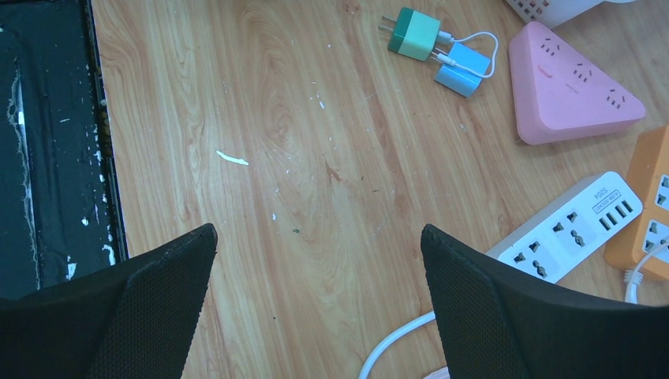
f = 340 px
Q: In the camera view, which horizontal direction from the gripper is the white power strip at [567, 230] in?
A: right
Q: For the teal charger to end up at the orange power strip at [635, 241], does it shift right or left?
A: right
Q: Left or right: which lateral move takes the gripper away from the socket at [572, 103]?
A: left
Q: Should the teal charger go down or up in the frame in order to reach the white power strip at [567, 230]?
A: down
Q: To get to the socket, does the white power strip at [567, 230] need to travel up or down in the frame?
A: up
